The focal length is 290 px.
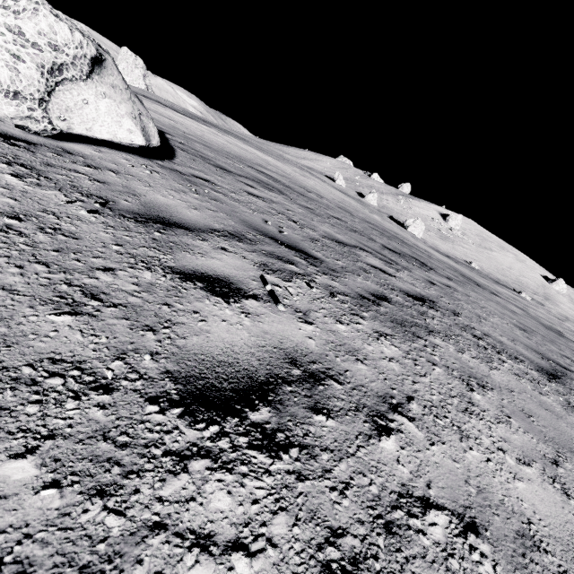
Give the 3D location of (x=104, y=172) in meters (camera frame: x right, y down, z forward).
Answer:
(-2.23, -1.40, 3.50)

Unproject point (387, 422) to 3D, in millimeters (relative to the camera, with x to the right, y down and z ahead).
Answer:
(574, 780, 1648)

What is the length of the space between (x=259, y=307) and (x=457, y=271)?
19.1 m

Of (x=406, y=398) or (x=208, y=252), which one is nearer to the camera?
(x=406, y=398)

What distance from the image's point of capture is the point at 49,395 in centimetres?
107

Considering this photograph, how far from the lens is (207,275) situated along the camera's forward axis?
2314 mm

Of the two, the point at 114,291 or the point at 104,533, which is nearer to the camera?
the point at 104,533

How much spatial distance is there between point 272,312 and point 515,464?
185 centimetres

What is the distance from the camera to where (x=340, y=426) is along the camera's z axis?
58.7 inches

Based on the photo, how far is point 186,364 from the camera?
145 centimetres

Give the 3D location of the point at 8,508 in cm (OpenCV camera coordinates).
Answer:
(-76, 61, 79)

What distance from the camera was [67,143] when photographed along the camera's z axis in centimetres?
397

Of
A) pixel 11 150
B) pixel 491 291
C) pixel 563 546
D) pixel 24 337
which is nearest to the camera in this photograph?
pixel 24 337

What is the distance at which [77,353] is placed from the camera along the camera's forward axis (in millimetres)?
1270

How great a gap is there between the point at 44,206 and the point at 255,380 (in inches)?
86.4

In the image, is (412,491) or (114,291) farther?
(114,291)

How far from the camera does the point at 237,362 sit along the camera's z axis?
1602 millimetres

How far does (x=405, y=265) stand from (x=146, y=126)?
666 cm

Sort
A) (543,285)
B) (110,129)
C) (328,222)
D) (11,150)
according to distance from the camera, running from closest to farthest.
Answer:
(11,150)
(110,129)
(328,222)
(543,285)

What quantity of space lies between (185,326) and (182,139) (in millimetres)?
9838

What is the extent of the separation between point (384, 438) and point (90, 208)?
2.89 meters

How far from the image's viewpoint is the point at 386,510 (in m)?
1.20

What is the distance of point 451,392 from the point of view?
223 centimetres
